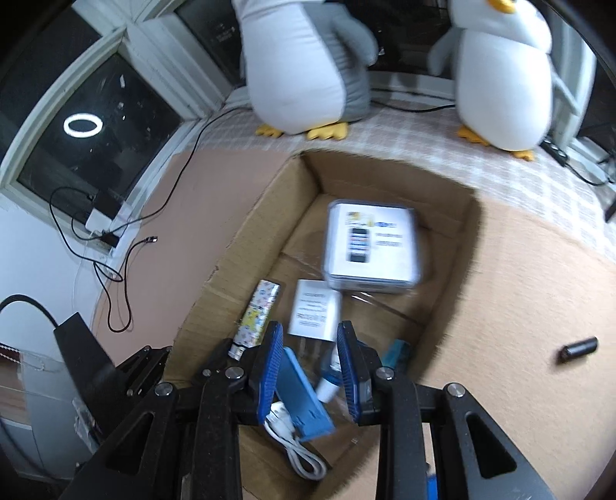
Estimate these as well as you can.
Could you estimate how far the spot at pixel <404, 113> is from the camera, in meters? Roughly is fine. I'd estimate 0.26 m.
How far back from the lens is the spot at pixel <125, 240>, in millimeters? The spot at pixel <125, 240> sits about 380 mm away.
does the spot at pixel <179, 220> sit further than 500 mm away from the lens no
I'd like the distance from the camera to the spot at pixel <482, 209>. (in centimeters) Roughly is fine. About 12 cm.
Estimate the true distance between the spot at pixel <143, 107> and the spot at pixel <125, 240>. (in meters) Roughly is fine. The distance is about 0.33 m.
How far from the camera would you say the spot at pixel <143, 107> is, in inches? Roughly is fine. It's about 14 in away.
